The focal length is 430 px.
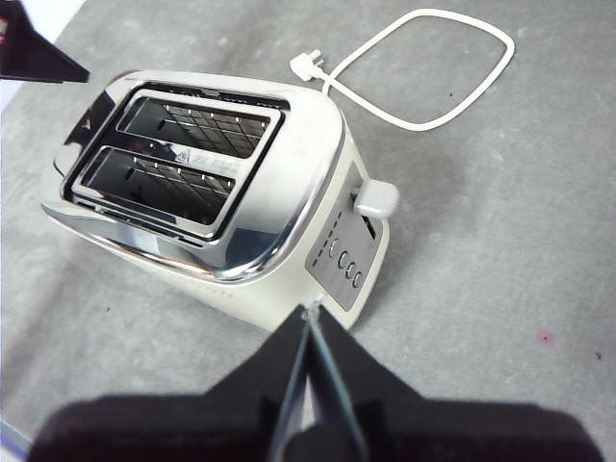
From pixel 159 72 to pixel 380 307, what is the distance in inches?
11.37

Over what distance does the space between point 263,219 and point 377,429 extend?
0.702 feet

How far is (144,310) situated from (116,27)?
60.4 cm

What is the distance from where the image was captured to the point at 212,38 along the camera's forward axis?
0.701 metres

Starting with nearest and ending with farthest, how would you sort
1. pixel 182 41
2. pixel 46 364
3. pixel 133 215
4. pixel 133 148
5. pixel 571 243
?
pixel 133 215 → pixel 133 148 → pixel 571 243 → pixel 46 364 → pixel 182 41

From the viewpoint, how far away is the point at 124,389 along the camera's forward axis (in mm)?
460

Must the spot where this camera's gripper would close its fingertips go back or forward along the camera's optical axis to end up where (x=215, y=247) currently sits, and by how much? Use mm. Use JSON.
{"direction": "forward", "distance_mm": 146}

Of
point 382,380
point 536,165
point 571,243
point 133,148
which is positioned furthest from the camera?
point 536,165

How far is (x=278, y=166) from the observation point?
282 mm

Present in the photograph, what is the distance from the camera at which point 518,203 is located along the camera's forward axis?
0.409 m

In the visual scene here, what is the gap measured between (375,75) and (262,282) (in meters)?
0.371

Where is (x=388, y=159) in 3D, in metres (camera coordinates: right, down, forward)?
(0.081, -0.078, 0.480)

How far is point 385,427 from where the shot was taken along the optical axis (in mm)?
55

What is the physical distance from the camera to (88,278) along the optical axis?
0.549m

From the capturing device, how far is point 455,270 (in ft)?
1.310

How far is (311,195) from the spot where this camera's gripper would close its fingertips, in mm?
153

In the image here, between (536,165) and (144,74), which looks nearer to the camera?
(144,74)

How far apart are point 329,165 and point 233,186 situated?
0.238 ft

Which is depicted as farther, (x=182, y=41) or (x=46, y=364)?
(x=182, y=41)

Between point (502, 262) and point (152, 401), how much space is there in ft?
1.253

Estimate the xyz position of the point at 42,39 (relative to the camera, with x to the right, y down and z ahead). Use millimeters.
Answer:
(-190, -132, 303)

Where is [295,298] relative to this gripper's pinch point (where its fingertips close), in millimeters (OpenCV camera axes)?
(-15, 19, 179)

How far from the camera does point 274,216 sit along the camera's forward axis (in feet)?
0.873

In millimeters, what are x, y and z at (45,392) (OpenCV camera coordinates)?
(-305, 185, 492)

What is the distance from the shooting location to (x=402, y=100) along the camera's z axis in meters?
0.510

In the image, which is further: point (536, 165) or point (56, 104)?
point (56, 104)

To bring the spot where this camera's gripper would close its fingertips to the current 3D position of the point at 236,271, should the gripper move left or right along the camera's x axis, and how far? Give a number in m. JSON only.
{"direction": "left", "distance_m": 0.049}
